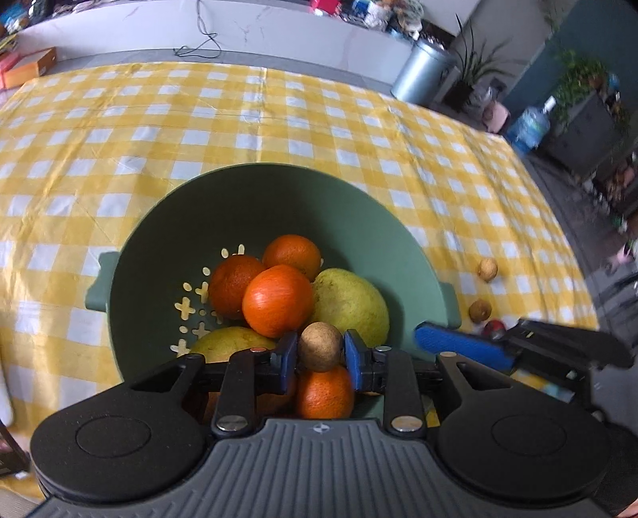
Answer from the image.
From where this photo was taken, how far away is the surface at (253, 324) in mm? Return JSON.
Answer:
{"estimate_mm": 163}
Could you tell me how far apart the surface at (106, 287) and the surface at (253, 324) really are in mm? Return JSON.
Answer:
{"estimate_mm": 84}
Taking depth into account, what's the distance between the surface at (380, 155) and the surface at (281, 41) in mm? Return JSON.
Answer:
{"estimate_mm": 1389}
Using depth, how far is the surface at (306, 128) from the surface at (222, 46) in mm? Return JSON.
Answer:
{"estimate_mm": 1387}
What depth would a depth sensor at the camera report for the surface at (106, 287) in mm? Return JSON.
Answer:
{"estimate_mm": 120}
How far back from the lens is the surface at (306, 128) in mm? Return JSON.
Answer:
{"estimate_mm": 362}
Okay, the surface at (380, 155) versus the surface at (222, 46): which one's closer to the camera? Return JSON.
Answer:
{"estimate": "surface at (380, 155)"}
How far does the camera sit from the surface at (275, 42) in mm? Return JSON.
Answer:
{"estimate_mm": 1244}
